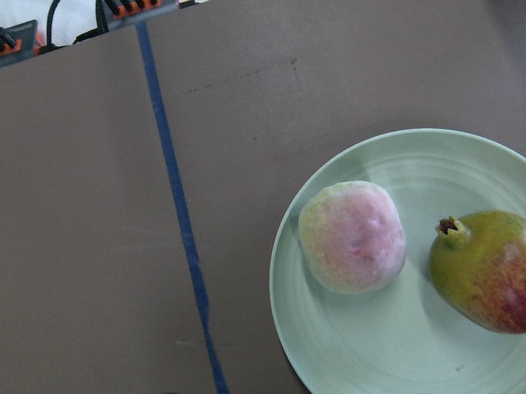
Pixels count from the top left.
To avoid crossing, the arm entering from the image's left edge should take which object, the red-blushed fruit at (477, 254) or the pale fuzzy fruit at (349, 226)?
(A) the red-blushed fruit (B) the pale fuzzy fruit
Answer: B
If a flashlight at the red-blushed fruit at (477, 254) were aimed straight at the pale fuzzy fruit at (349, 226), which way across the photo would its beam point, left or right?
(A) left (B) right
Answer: A
